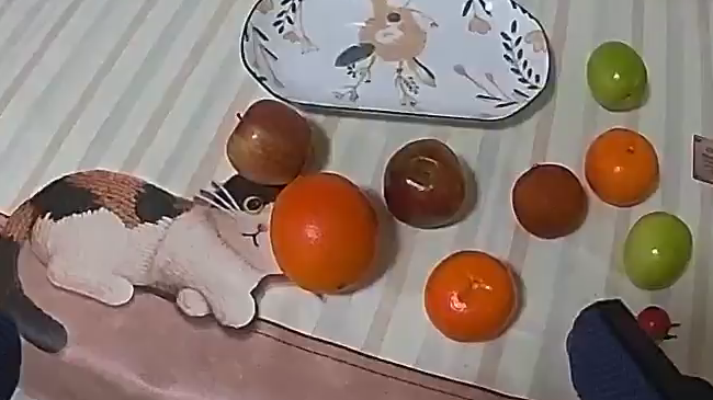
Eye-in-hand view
From the camera's view, to catch the large orange at (320, 223) before it topples sideways into the smaller dark orange at (466, 296), put the support on its right or left side?
A: left B: right
Answer: B: right
To start with the leftmost of the two items in the image, which should the arm pick up, the smaller dark orange at (466, 296) or the large orange at (320, 223)?
A: the smaller dark orange B: the large orange
Answer: B: the large orange
